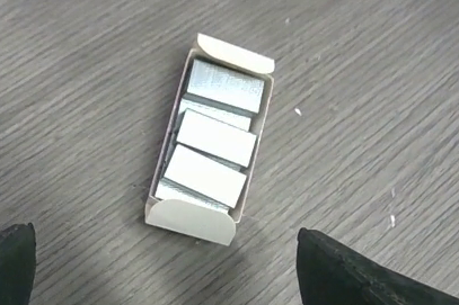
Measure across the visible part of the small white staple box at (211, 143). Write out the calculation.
Actual size: about 6.7 cm
Endpoints: (187, 234), (238, 47)
Size in pixels = sqrt((238 - 187)^2 + (234 - 47)^2) = 194 px
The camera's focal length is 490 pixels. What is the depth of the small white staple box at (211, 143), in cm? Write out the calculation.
Distance = focal length * actual size / size in pixels = 490 * 6.7 / 194 = 16.9 cm
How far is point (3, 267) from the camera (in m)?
0.12
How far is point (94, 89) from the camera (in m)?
0.17
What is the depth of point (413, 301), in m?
0.09
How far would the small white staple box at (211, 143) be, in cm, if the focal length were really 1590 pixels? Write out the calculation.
Distance = focal length * actual size / size in pixels = 1590 * 6.7 / 194 = 54.9 cm
